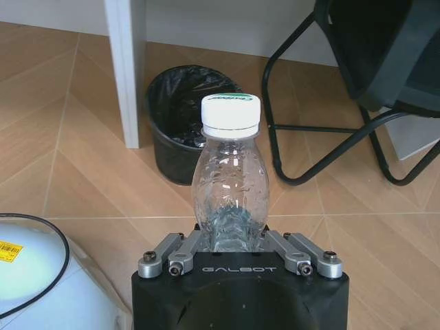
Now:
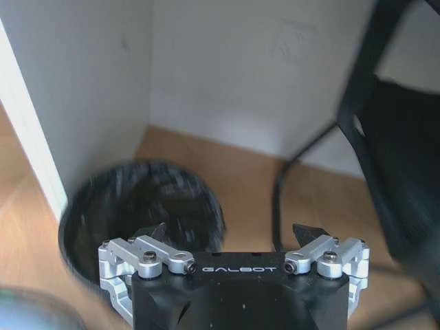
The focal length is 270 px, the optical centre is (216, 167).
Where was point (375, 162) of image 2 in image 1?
[341, 44]
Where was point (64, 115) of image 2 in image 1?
[135, 36]
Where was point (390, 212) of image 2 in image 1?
[350, 72]
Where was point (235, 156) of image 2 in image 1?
[226, 60]
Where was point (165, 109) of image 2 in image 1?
[160, 24]
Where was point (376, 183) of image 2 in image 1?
[342, 57]
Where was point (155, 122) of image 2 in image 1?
[151, 39]
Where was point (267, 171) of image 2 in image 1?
[254, 69]
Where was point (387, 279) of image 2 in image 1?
[347, 135]
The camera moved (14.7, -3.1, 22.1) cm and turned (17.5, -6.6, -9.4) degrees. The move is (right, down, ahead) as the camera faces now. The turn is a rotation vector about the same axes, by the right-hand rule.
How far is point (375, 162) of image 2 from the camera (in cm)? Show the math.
Match in image 1: (341, 44)
Lens distortion: small
Without the rotation = (341, 44) rotated by (-17.5, 6.6, 9.4) degrees = (382, 153)
Disparity in y = 153 − 162 = -9 px, too small to triangulate
Depth ≈ 38.8 cm
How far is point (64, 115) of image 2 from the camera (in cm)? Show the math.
Match in image 1: (135, 36)
Lens distortion: small
Without the rotation = (135, 36) rotated by (-17.5, 6.6, 9.4) degrees = (187, 121)
Disparity in x = 187 − 64 = 123 px
Pixels from centre = 187 − 216 = -29 px
Depth = (focal length × move right − pixels from centre × move ahead) / disparity = (270 × 14.7 − (-29) × 22.1) / 123 = (3969 − (-640.9)) / 123 = 4609.9 / 123 = 37.5 cm
